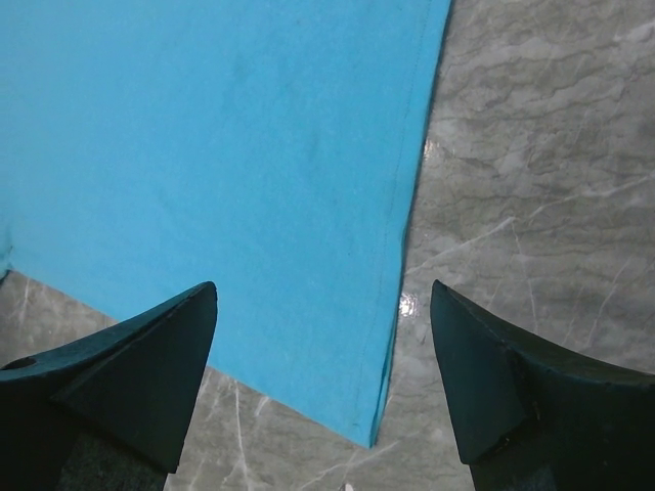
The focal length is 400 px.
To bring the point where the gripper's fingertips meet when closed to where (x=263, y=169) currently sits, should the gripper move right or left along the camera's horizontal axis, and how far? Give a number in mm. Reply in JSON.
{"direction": "left", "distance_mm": 43}

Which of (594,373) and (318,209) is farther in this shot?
(318,209)

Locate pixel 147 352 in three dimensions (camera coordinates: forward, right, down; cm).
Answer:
(9.6, -4.5, 2.6)

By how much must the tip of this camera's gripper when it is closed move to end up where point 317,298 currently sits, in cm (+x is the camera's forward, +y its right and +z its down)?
(11.6, -0.6, 1.8)

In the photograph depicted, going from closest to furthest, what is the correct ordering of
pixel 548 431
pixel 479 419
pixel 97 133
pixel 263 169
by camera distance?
pixel 548 431
pixel 479 419
pixel 263 169
pixel 97 133

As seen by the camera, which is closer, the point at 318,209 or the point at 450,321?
the point at 450,321

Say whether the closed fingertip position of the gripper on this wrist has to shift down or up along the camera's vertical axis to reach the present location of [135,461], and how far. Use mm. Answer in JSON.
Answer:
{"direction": "down", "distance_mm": 31}

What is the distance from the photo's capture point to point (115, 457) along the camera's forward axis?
83 mm

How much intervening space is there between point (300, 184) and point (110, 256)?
0.648 ft

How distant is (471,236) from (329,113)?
11.3 centimetres

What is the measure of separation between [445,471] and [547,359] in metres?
0.203

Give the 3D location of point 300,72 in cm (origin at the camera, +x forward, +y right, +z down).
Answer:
(25.3, -2.2, -10.8)

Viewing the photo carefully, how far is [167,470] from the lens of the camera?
0.107 m

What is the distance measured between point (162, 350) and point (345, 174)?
0.551 ft

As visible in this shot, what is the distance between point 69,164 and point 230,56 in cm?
19.2

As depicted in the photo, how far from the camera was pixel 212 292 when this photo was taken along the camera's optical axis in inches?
5.73

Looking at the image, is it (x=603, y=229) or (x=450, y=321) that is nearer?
(x=450, y=321)

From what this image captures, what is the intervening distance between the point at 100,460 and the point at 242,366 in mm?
227

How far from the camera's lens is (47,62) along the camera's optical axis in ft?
1.151

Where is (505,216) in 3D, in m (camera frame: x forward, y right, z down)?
(0.214, 0.090, -0.014)

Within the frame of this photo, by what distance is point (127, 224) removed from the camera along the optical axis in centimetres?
33.2

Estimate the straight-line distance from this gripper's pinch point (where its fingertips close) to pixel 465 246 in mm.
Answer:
109

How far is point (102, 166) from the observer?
1.102 feet

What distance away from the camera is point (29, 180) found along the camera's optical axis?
0.380 meters

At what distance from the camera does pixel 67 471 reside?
0.233ft

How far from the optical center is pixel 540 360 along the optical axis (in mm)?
77

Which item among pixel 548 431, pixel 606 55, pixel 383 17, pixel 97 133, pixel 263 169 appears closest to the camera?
pixel 548 431
